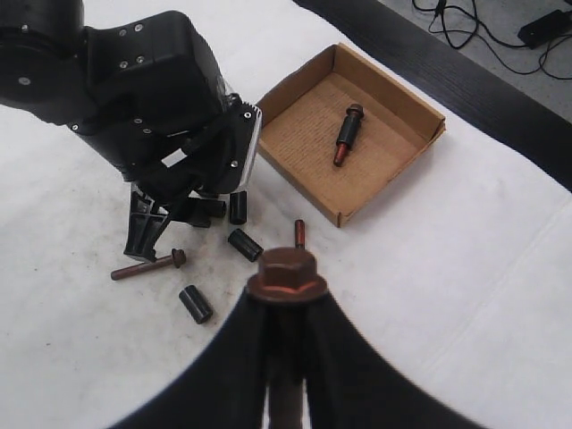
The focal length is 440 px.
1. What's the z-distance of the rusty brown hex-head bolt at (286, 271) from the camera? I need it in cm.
10.3 cm
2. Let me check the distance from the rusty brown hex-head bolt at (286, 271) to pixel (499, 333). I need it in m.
0.370 m
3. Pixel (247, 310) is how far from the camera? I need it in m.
0.098 m
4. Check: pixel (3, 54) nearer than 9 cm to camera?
no
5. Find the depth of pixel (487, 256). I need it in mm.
429 mm
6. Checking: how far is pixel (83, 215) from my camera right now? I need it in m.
0.475 m
